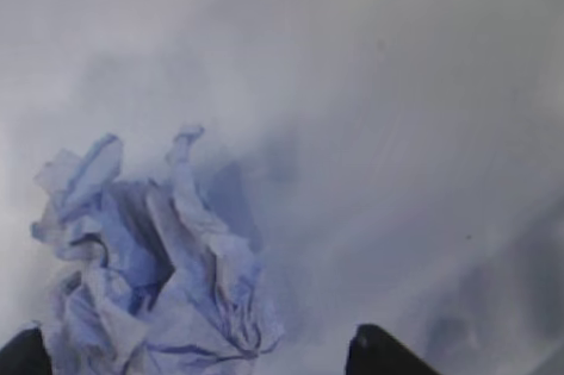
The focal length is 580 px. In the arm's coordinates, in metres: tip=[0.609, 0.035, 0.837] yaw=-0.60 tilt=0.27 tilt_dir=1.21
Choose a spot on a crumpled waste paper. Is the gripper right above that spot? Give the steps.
Crumpled waste paper: pixel (152, 305)
Where the gripper would land: (195, 334)
Error right in the picture ≈ -0.010 m
Error up in the picture ≈ 0.007 m
Picture right, in the arm's axes = (cos(yaw), sin(yaw)) = (cos(-0.60), sin(-0.60)) = (0.825, -0.565)
Picture up, in the arm's axes = (-sin(yaw), cos(yaw)) = (0.565, 0.825)
Move = error right × picture right + error up × picture up = -0.010 × (0.825, -0.565) + 0.007 × (0.565, 0.825) = (-0.004, 0.011) m
New position = tip + move = (0.609, 0.035) + (-0.004, 0.011) = (0.605, 0.046) m
Length of the move = √((-0.004)² + 0.011²) = 0.012 m
Lined up (within 0.02 m)? 0.012 < 0.02, so yes
